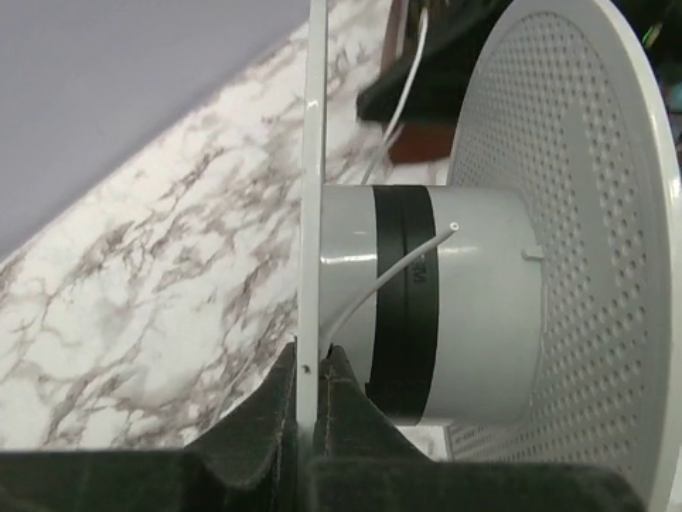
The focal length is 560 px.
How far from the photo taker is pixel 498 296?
0.480 ft

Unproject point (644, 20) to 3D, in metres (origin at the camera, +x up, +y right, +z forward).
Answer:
(0.113, 0.146, 0.271)

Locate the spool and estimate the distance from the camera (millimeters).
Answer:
(486,303), 146 millimeters

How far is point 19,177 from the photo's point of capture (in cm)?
62.2

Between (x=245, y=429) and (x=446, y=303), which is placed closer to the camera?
(x=245, y=429)

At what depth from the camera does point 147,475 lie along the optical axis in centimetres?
3.3

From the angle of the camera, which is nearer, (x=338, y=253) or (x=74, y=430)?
(x=338, y=253)

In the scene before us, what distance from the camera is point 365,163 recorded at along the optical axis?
26.51 inches

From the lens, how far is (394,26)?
1.863ft

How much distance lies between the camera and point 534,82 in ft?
0.52

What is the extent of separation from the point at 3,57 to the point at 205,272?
28.3 cm

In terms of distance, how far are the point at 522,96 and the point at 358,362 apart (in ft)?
0.30

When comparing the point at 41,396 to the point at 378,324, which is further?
the point at 41,396

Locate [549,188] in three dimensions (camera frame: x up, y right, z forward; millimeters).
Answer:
(17, 54, 145)

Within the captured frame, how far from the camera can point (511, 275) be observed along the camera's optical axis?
0.15m

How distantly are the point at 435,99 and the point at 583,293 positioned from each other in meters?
0.19

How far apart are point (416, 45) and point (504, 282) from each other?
0.18m

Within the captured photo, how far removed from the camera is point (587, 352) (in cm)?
12.4
